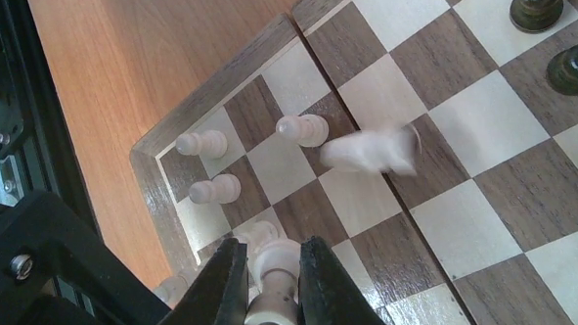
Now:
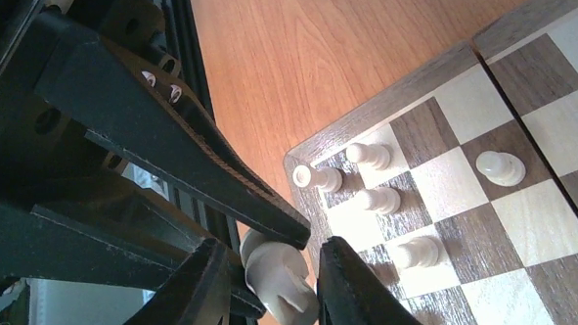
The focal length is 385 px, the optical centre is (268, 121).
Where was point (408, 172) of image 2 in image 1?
[244, 156]
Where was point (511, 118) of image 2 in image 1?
[328, 91]
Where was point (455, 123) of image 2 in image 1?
[281, 101]
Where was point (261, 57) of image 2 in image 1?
[103, 41]
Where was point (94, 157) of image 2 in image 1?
out of view
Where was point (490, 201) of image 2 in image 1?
[317, 177]
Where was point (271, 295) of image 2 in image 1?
moved
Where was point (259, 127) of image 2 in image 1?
[110, 120]
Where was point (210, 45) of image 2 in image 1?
[49, 31]
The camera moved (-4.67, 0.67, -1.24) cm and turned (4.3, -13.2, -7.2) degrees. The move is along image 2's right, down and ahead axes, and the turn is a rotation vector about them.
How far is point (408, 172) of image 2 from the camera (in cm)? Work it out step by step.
In image 1: (244, 156)
Lens distortion: small
Without the rotation = (244, 156) rotated by (-4.3, 13.2, 7.2) degrees = (327, 188)
Shift in x = 327 - 408 = -81 px
Pixels from centre = 327 - 268 = 59 px
Depth = (focal length * move right - pixels from centre * move ahead) / shift = (385 * (-4.67) - 59 * (-1.24)) / (-81) = (-1797.95 - (-73.16)) / (-81) = -1724.79 / (-81) = 21.3 cm
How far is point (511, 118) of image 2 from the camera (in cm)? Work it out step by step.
In image 1: (328, 91)
Lens distortion: small
Without the rotation = (328, 91) rotated by (-4.3, 13.2, 7.2) degrees = (425, 133)
Shift in x = 425 - 511 = -86 px
Pixels from centre = 425 - 268 = 157 px
Depth = (focal length * move right - pixels from centre * move ahead) / shift = (385 * (-4.67) - 157 * (-1.24)) / (-86) = (-1797.95 - (-194.68)) / (-86) = -1603.27 / (-86) = 18.6 cm
